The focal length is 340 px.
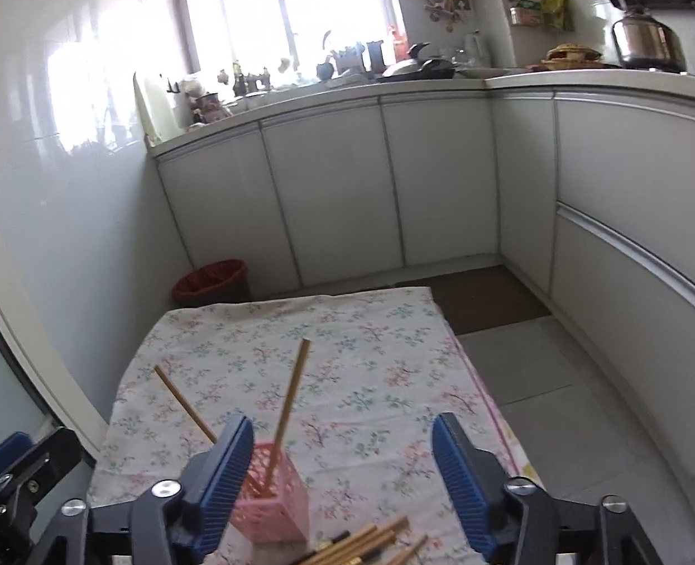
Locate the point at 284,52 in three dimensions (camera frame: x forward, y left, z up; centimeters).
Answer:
(142.1, 30.0, 116.2)

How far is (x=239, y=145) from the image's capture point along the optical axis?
1.05 m

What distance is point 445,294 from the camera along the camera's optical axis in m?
1.24

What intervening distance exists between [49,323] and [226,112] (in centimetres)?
115.4

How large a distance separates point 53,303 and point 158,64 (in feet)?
3.73

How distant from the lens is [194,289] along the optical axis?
110.5 centimetres

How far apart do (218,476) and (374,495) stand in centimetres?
31.2

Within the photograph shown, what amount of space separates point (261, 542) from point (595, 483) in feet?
2.20

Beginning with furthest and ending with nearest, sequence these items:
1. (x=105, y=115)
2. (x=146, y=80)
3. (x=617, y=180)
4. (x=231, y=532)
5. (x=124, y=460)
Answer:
(x=146, y=80), (x=105, y=115), (x=617, y=180), (x=124, y=460), (x=231, y=532)

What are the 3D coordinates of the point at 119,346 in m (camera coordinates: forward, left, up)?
(0.700, 0.558, -0.138)

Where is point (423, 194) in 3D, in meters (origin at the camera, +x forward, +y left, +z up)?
(1.180, -0.267, 0.316)

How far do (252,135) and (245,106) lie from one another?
37.0 centimetres

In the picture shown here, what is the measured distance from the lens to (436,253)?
1298mm

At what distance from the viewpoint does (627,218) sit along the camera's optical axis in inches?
21.82

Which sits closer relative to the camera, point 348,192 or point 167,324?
point 167,324

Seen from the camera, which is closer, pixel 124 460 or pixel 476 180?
pixel 124 460

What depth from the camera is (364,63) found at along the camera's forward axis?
1391mm

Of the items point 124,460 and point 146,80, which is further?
point 146,80

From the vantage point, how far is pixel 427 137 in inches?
42.80

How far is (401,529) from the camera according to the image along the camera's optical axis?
0.921 feet

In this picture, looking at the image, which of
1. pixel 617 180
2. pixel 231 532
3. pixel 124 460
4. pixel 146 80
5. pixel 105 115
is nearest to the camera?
pixel 231 532

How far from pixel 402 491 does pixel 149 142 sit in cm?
123.5

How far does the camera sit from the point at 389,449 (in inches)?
15.00
